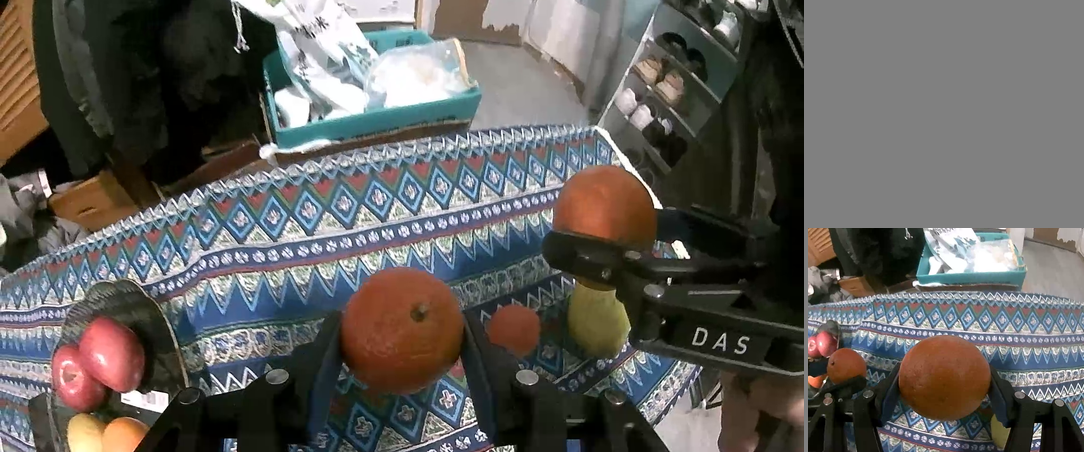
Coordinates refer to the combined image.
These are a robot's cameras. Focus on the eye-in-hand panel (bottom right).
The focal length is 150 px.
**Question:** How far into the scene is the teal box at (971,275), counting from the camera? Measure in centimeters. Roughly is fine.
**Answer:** I'd estimate 40 cm.

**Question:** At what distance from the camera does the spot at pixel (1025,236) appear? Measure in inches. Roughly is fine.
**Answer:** That's 41 in.

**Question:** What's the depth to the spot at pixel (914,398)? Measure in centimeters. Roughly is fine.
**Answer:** Roughly 8 cm from the viewpoint.

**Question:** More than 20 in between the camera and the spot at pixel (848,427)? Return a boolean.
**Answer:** False

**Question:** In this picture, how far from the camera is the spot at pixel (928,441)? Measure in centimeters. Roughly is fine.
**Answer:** It's roughly 21 cm from the lens.

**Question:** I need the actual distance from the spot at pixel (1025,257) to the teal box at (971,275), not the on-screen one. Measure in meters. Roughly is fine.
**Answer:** I'd say 0.92 m.

